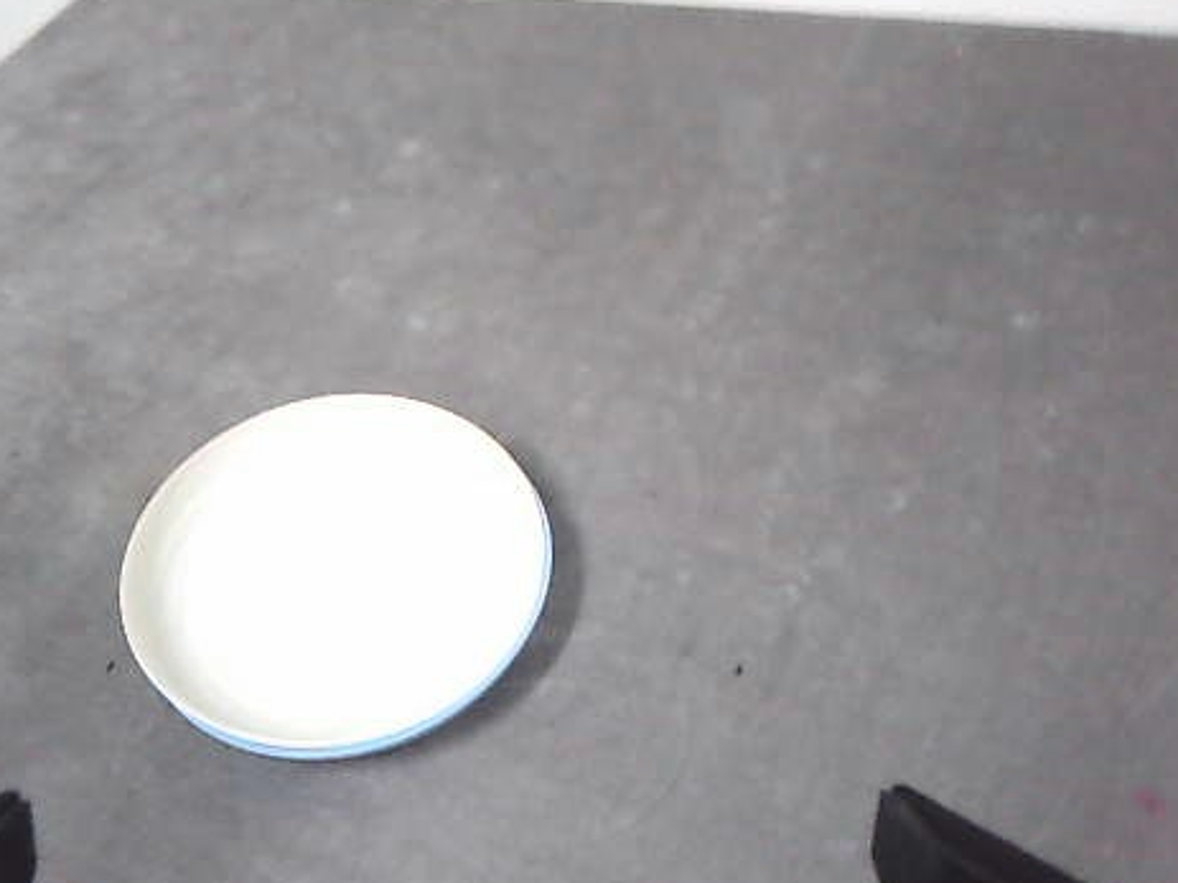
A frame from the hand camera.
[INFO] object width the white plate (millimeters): 198
